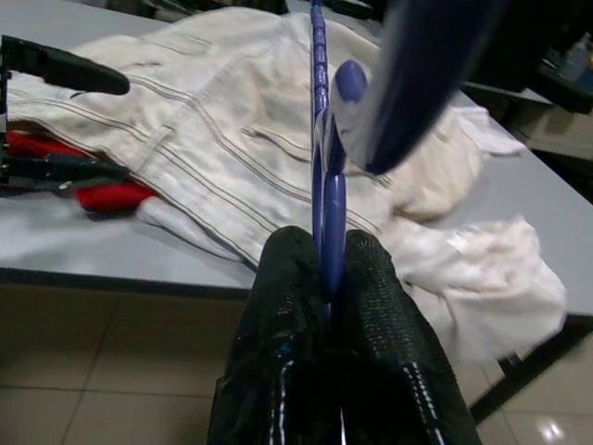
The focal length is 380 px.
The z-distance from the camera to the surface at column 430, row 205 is 371 millimetres.
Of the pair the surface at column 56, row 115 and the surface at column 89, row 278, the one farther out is the surface at column 56, row 115.
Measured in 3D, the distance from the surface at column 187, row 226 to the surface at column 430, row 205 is 233 millimetres.
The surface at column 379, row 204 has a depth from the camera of 280 millimetres.
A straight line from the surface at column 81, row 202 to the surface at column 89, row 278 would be 68 millimetres long.
